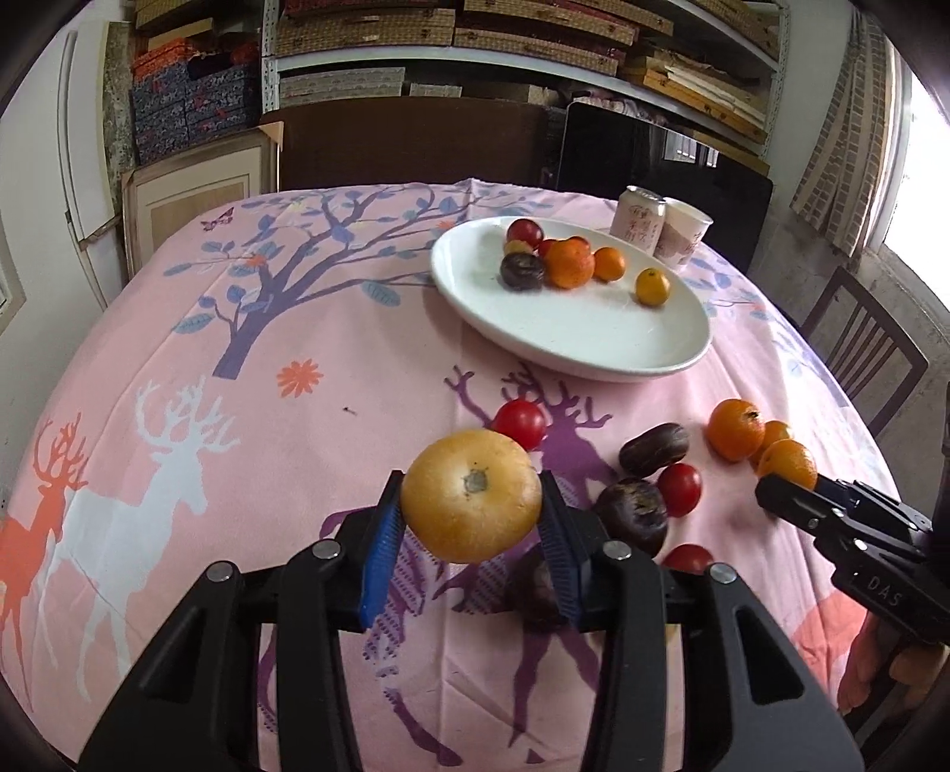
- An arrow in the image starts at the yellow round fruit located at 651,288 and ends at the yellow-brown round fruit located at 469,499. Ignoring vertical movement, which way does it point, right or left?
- left
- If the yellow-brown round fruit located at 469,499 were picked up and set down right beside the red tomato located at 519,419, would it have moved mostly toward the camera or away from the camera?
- away from the camera
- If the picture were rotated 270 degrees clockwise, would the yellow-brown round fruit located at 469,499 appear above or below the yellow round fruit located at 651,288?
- below
